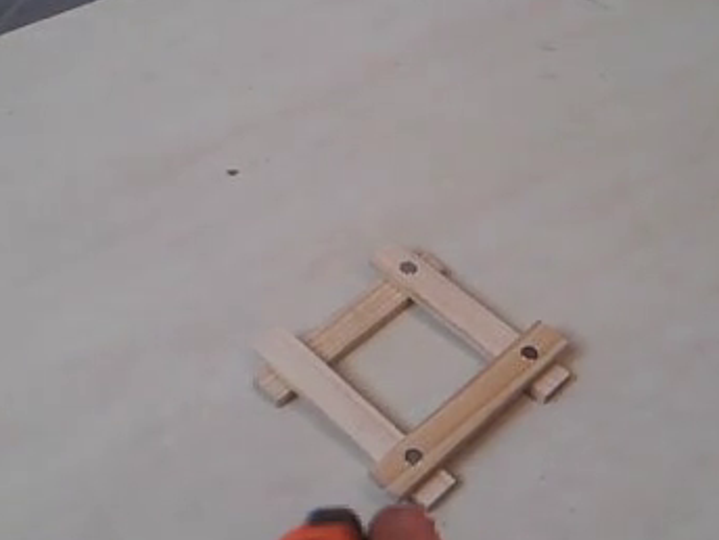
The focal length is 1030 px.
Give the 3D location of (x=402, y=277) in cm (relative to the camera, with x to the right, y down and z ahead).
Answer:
(2.1, 0.4, 49.8)

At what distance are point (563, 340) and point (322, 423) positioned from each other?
11.5cm

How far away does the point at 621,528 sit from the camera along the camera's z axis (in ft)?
1.367

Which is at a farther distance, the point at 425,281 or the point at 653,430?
the point at 425,281

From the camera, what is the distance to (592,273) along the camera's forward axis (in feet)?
1.666

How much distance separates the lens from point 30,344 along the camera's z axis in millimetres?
488

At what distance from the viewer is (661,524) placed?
16.44 inches

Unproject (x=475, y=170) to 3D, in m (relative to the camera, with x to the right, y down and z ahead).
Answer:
(0.063, -0.054, 0.558)

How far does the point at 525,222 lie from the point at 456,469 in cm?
15.1

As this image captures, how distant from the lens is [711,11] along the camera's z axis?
64.6 centimetres

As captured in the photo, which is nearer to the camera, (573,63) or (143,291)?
(143,291)

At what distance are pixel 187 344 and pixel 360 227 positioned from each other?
0.363ft

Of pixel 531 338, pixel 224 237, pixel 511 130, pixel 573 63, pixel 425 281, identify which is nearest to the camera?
pixel 531 338

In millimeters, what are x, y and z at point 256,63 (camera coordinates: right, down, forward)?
(-62, -124, 626)

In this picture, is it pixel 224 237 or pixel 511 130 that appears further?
pixel 511 130

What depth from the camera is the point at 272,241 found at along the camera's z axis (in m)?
0.528

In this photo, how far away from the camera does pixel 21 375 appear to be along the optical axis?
476 mm

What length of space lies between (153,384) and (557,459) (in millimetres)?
184

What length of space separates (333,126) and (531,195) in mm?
121

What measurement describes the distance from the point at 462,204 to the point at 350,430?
154mm

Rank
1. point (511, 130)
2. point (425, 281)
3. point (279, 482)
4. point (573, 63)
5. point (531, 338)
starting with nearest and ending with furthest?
point (279, 482), point (531, 338), point (425, 281), point (511, 130), point (573, 63)

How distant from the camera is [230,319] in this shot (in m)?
0.494

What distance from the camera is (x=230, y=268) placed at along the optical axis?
51.7cm
